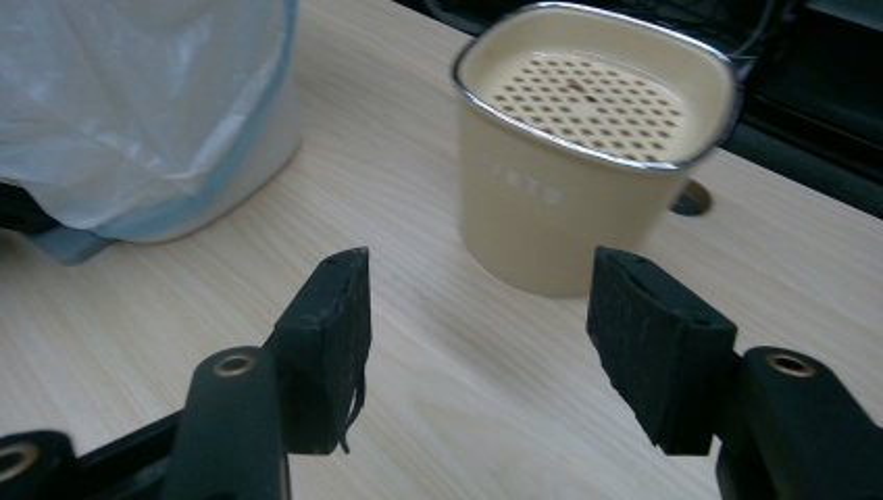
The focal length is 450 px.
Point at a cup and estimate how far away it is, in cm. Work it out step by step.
Position in the image: (598, 94)
Edge pixels: (462, 51), (666, 210)
Size in the image = √((666 − 462)² + (210 − 51)²) = 259 px
Physical size ≈ 14.3 cm
Distance from the camera = focal length × physical size ÷ size in the image = 450 × 14.3 ÷ 259 = 24.8 cm
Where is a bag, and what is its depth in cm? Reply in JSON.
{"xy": [148, 111], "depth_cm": 23.6}
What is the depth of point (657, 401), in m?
0.075
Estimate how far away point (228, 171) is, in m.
0.301
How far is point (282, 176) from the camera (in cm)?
37.1
